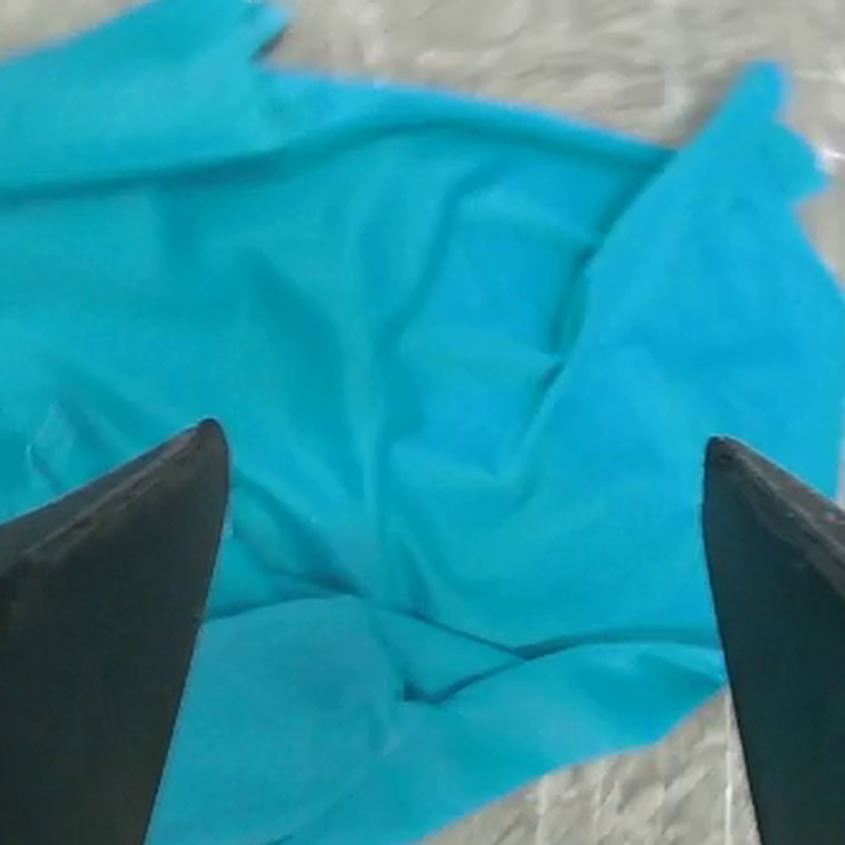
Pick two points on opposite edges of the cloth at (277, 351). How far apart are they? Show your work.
Actual size ≈ 35.3 cm
Opposite edges: (131, 14), (475, 805)
Size in pixels = sqrt((475 - 131)^2 + (805 - 14)^2) = 863 px
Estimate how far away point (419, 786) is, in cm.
38.2
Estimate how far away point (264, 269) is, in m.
0.409
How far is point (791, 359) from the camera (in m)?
0.556
